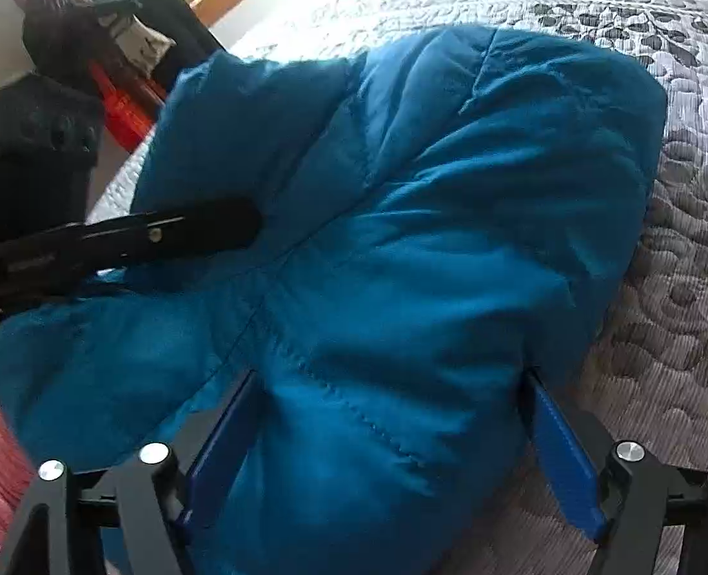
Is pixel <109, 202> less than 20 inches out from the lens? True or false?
False.
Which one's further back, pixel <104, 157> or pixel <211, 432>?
pixel <104, 157>
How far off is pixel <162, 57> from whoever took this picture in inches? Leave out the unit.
41.6
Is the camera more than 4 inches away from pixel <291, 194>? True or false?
True.
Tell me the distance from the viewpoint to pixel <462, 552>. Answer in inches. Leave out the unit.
5.7
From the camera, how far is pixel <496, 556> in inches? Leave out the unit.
5.4
